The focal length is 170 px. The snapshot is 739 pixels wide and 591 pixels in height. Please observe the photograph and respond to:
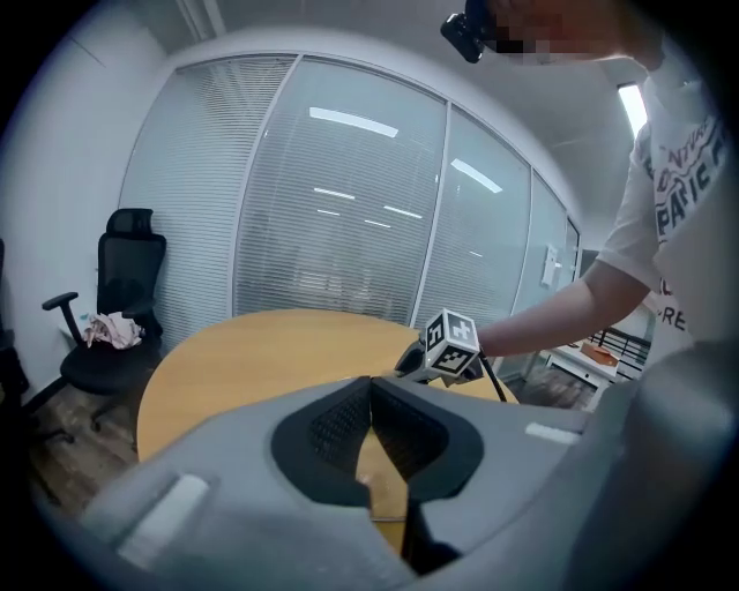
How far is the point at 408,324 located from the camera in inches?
44.38

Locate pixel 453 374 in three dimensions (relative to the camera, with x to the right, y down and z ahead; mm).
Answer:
(139, 137, 260)

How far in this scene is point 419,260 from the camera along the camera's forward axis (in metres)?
1.05

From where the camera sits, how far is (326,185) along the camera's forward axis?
32.73 inches

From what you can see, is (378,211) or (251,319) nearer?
(251,319)

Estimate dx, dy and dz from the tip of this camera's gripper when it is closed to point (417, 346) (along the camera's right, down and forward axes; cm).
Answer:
(9.2, 6.1, 24.3)

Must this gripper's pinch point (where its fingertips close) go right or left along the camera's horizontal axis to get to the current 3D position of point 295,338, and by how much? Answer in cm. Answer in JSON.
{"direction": "left", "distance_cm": 25.7}

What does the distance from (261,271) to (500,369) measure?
2310 mm

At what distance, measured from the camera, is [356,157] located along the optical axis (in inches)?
32.71

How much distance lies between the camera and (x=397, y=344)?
656 mm

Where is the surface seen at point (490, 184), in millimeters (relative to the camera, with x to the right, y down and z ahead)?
(933, -847, 1063)

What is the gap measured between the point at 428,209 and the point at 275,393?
1147 millimetres

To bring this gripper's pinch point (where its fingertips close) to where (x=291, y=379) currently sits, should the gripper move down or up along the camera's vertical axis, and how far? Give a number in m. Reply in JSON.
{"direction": "down", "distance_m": 0.144}

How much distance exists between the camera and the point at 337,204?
87.0 cm

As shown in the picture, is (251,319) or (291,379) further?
(251,319)

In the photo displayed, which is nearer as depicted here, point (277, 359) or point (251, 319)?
point (277, 359)

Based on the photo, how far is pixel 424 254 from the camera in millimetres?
1049

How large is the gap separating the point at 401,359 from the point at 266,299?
32.65 inches

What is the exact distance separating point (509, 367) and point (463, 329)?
2.15 m

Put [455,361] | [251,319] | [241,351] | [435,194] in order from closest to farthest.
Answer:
[455,361], [241,351], [251,319], [435,194]

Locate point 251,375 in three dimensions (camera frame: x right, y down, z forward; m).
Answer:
(-0.266, 0.186, 0.324)

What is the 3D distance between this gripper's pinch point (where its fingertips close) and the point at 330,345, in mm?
477

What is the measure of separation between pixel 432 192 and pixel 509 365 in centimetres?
199.4

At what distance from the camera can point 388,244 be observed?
0.98 metres

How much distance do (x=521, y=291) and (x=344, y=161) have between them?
186.4cm

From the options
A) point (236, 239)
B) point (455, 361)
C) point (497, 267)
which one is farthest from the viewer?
point (497, 267)

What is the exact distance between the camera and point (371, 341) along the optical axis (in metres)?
0.65
